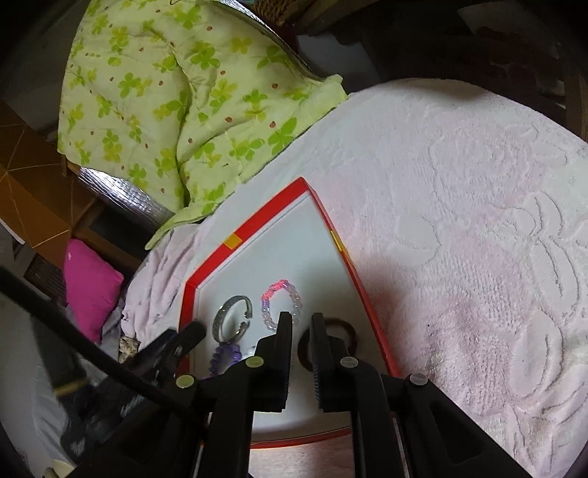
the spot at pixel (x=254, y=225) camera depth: 309 mm
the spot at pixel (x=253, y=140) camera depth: 562 mm
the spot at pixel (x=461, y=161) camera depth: 163 mm
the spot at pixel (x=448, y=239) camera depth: 148 mm
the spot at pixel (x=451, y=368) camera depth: 107 mm
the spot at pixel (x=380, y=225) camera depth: 198 mm
